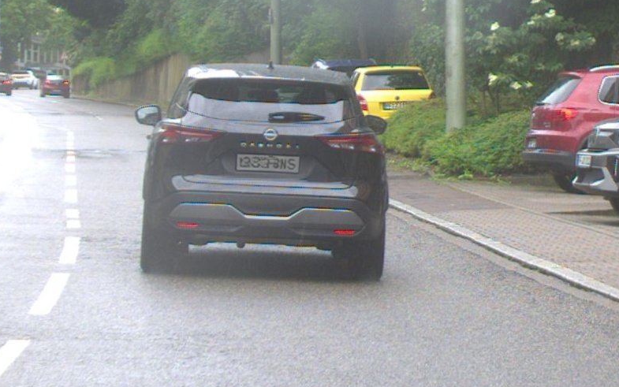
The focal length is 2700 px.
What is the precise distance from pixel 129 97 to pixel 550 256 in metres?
5.09

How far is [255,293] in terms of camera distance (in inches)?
735

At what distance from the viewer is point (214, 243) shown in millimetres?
19317

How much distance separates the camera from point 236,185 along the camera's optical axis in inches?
756

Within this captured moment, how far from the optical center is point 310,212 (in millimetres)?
19160

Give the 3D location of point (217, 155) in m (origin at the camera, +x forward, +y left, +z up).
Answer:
(19.24, 0.66, 0.27)

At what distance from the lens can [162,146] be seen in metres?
19.1

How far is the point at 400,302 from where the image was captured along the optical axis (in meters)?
18.4

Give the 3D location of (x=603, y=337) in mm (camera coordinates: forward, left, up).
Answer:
(16050, -1741, -845)

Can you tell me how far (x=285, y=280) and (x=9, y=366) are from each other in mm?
5614

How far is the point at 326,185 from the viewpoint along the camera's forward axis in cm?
1917

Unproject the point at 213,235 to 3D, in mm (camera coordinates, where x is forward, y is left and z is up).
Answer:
(19142, 679, -295)

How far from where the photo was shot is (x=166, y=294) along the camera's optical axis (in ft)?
59.5

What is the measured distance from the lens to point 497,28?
39.4 meters
